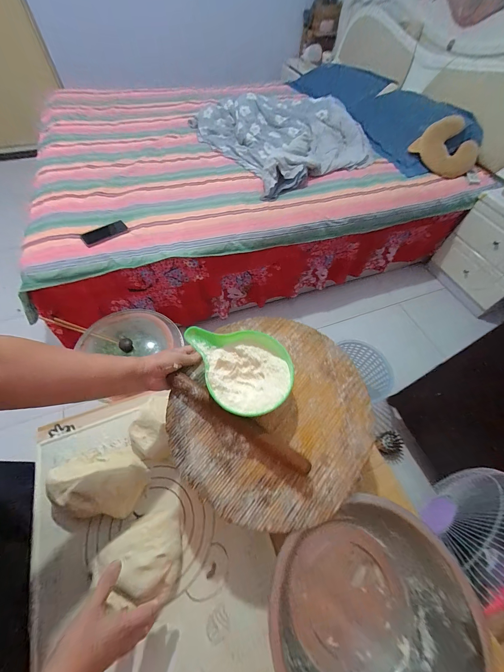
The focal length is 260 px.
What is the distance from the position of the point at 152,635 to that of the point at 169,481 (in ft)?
0.714

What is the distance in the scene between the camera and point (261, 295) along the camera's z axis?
1.336 metres

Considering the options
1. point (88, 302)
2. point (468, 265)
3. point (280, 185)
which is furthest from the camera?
point (468, 265)

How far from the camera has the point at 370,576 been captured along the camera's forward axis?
18.46 inches

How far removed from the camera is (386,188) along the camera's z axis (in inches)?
47.79

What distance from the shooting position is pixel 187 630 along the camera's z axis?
42.1cm

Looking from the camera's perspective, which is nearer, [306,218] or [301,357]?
[301,357]

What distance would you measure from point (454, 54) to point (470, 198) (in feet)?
2.785

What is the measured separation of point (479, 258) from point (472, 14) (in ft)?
4.911

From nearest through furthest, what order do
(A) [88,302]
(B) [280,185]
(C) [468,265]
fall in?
1. (A) [88,302]
2. (B) [280,185]
3. (C) [468,265]

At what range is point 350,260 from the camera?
4.441ft

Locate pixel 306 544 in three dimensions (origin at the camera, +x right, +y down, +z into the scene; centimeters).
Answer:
(10.2, 39.5, 49.1)

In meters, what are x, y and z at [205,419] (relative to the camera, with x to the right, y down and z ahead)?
(-0.082, 0.146, 0.457)

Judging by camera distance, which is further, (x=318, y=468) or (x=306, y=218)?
(x=306, y=218)

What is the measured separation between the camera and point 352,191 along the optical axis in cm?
119.1

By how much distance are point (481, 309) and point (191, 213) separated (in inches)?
60.16

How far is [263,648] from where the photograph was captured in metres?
0.408

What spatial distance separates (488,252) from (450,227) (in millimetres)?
238

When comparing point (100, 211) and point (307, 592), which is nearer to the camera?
point (307, 592)

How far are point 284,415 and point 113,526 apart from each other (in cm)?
38.0

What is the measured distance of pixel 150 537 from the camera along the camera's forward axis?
1.433 feet

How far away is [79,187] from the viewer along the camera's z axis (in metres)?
1.129

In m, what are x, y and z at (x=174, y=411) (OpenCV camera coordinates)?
(-0.139, 0.135, 0.463)
